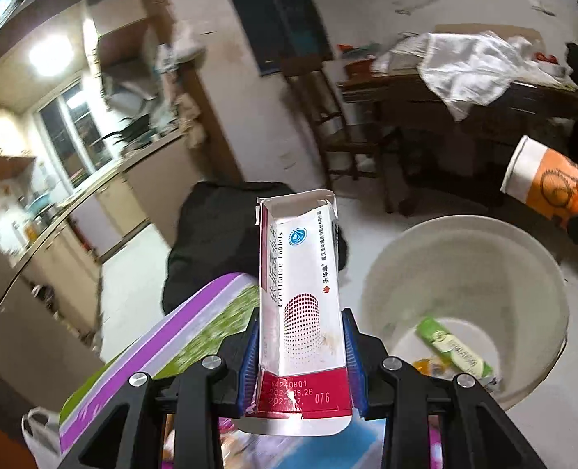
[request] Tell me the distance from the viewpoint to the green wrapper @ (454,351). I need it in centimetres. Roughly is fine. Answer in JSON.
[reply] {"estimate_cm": 30}
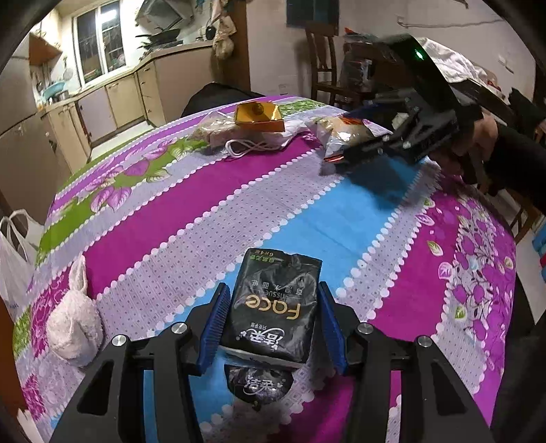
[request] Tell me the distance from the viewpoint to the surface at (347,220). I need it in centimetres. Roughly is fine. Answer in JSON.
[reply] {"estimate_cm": 16}
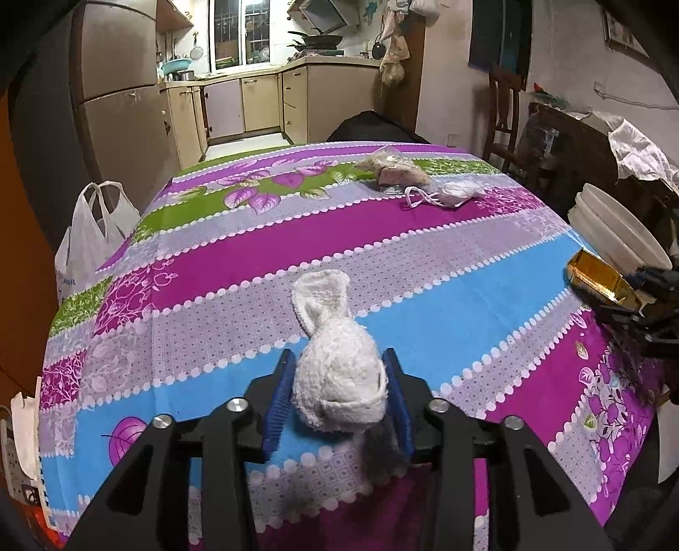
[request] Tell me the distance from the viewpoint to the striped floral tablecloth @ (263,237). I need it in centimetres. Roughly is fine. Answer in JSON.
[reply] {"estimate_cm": 21}
